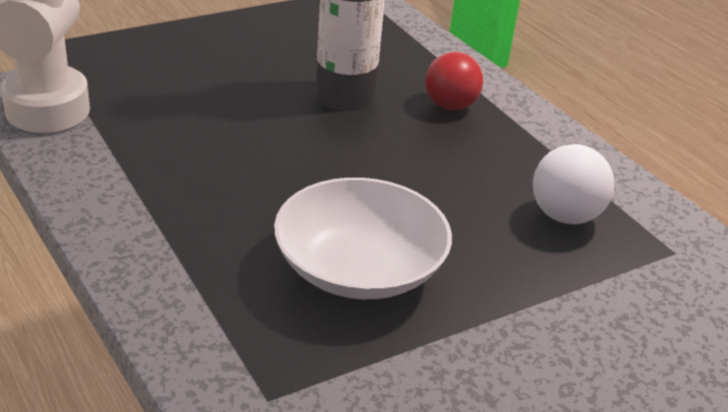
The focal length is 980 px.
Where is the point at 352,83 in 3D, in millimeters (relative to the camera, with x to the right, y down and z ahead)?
(-11, -118, 945)

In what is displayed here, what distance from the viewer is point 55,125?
88.4 cm

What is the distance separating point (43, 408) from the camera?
145.3 centimetres

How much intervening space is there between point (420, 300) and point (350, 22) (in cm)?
29.2

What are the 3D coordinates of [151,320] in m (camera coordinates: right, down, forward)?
(-0.154, 0.083, 0.711)

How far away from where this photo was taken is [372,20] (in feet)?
2.99

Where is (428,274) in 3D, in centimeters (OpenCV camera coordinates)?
(4.7, 5.0, 72.0)

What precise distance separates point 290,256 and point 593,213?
0.859 ft

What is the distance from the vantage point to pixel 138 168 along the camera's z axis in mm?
858

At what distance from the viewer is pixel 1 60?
2.26 metres

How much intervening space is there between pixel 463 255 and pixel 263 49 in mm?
376

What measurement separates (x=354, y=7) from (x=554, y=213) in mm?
263

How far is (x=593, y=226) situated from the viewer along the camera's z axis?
842mm

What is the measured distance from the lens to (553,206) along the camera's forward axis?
812mm

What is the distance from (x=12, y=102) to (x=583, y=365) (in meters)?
0.54

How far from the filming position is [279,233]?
29.30 inches

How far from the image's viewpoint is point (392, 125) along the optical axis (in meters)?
0.95

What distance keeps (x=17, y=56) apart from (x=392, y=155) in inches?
13.46
